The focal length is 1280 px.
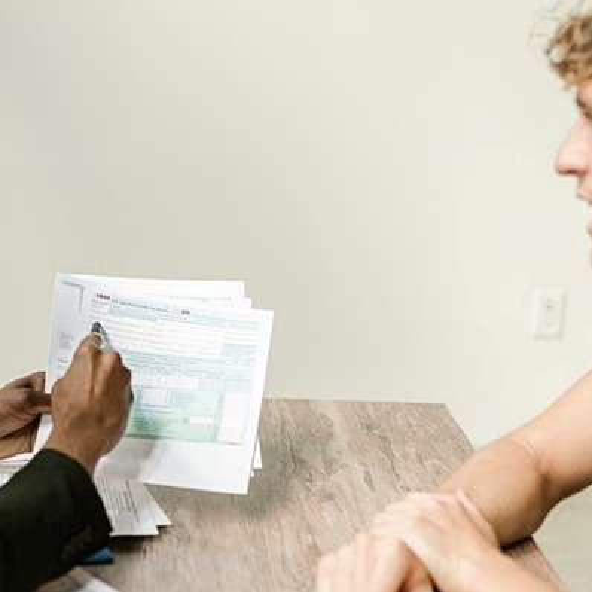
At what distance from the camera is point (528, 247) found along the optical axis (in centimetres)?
342

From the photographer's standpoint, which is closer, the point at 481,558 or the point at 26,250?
the point at 481,558

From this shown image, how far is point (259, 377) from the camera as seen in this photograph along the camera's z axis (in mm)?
1539

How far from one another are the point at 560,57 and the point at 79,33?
189 cm

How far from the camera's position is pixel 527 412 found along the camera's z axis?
3.54 metres

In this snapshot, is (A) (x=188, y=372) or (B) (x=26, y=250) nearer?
(A) (x=188, y=372)

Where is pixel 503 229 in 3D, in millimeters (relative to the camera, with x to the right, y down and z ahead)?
(542, -173, 3400)

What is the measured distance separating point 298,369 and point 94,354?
192cm

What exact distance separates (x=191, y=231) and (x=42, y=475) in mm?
2031

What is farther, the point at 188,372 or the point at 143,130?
the point at 143,130

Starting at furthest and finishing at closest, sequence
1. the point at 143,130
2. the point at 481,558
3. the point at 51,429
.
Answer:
the point at 143,130 → the point at 51,429 → the point at 481,558

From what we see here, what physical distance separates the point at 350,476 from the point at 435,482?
11cm

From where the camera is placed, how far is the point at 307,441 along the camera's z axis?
1789mm

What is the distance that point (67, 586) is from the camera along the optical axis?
127 centimetres

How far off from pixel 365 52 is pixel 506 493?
1.96 meters

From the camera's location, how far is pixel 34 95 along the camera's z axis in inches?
124

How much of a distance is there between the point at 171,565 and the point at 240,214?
6.59 feet

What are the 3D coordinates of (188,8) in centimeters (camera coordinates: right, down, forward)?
(-27, -71, 316)

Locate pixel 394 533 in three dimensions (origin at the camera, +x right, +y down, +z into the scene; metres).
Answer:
(0.10, 0.24, 1.30)

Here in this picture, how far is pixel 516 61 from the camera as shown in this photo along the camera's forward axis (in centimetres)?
331

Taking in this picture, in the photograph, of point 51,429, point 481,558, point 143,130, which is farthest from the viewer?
point 143,130

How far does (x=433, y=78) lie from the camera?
129 inches

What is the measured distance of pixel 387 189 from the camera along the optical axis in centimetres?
333
